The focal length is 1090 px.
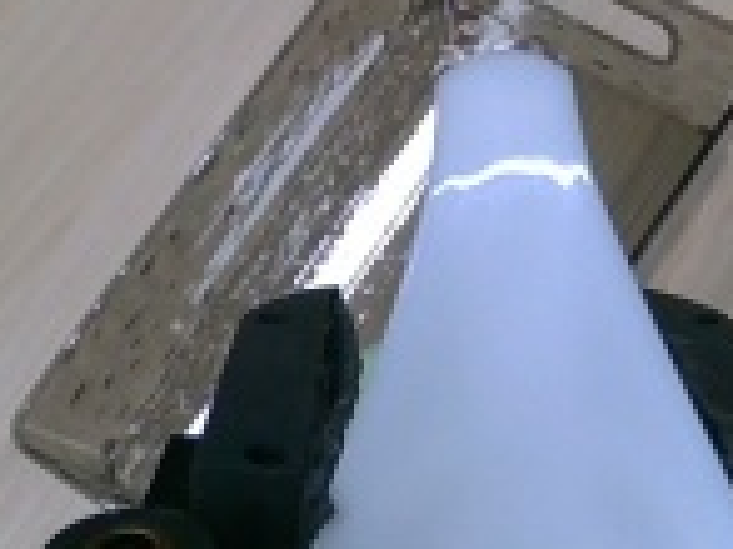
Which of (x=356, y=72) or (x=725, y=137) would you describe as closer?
(x=725, y=137)

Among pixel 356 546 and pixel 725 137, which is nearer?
pixel 356 546

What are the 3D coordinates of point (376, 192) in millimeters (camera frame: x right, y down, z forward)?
(4, -35, 468)

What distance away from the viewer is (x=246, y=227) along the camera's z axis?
45.9cm

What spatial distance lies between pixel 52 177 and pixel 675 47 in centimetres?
27.8

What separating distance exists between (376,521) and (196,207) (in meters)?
0.34

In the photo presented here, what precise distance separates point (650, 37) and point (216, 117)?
7.67 inches

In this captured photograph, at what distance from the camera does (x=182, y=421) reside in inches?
17.67

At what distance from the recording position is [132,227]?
48.5 cm

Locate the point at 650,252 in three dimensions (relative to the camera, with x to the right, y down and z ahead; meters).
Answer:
(0.100, -0.008, 0.379)

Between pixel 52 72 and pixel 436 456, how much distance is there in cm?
47.3

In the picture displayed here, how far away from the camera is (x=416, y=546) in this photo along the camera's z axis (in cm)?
7.9

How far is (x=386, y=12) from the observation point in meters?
0.47

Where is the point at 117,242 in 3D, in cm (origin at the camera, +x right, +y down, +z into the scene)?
(-11.0, -1.4, 48.4)

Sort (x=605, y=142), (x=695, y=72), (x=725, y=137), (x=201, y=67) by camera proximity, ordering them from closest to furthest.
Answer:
(x=725, y=137) → (x=695, y=72) → (x=605, y=142) → (x=201, y=67)

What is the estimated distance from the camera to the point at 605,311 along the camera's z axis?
0.315 feet

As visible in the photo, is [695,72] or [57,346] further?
[57,346]

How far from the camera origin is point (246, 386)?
0.09 m

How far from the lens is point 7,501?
453 mm

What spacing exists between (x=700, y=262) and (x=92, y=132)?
0.28m

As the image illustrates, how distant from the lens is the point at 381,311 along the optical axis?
17.76 inches

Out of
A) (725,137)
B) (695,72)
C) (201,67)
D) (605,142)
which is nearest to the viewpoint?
(725,137)

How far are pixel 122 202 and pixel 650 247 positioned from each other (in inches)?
9.40
